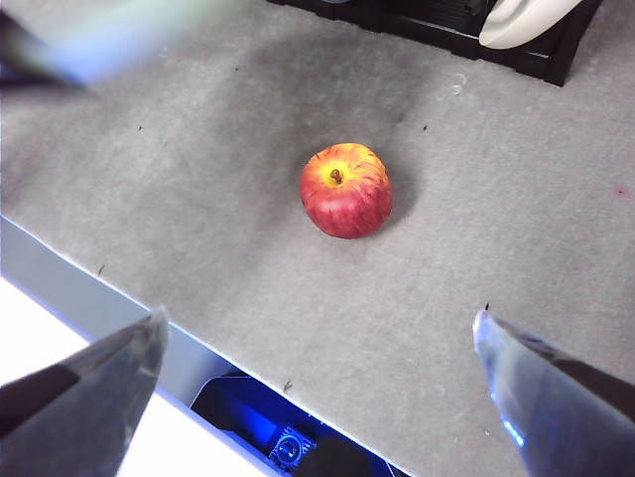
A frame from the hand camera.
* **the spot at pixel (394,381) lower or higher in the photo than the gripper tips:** lower
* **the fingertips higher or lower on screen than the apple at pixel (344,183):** lower
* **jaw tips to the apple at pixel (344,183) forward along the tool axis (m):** 0.20
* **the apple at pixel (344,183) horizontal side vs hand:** right
